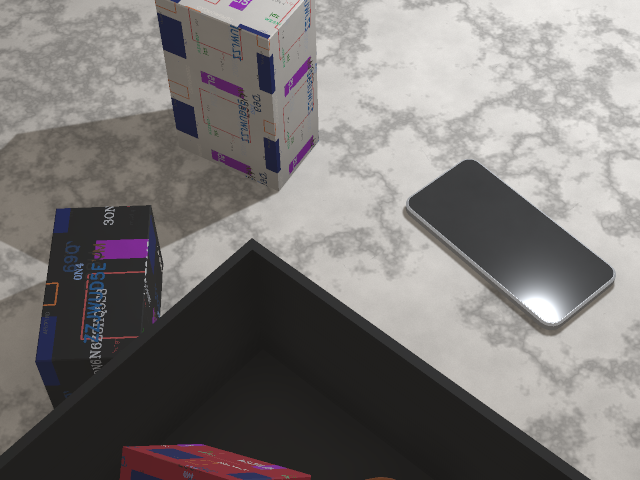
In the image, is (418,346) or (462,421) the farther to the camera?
(418,346)

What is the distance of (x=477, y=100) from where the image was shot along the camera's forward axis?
38.85 inches

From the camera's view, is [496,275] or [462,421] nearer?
[462,421]

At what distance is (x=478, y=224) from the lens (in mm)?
895

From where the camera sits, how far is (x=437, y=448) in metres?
0.737

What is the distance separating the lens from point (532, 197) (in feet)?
3.021

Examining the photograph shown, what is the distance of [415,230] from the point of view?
35.54 inches

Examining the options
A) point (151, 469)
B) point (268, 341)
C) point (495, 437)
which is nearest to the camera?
point (151, 469)

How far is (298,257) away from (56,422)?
0.891 ft

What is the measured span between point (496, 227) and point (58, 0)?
0.467 meters

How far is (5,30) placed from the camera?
3.449 feet

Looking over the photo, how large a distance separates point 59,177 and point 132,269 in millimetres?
183

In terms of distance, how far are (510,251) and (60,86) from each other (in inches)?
16.24

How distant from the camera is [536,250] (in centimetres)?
87.8

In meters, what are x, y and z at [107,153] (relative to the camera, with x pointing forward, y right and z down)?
(0.958, -0.174, -0.071)

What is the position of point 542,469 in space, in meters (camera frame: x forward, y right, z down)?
(0.658, 0.125, 0.129)

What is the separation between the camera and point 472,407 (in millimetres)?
670
